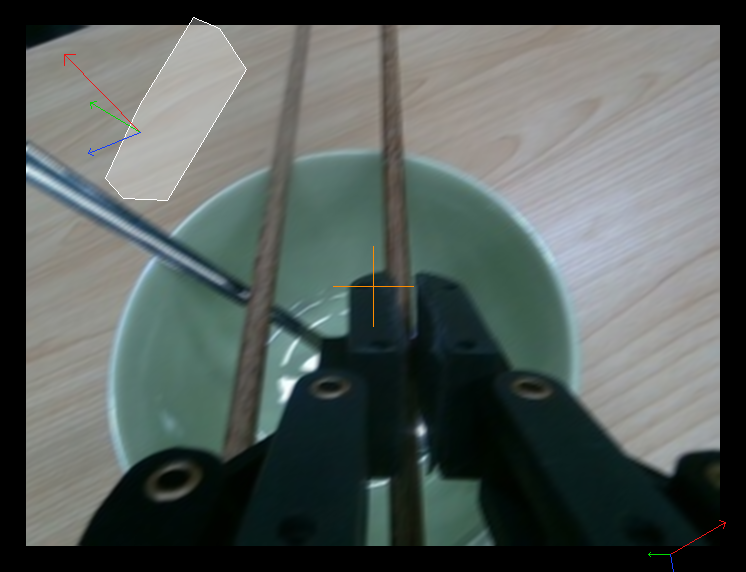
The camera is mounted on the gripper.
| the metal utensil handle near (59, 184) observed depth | 12.4 centimeters |
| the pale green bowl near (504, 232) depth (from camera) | 13.7 centimeters |
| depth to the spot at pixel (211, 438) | 15.3 centimeters |
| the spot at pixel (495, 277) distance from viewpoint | 14.9 centimeters |
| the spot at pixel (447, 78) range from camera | 26.4 centimeters |
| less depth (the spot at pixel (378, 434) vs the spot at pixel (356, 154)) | The spot at pixel (378, 434) |
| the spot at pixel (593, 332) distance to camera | 18.9 centimeters |
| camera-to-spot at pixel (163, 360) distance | 13.8 centimeters |
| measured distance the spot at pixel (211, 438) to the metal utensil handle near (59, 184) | 8.9 centimeters |
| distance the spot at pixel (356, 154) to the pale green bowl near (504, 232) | 5.1 centimeters |
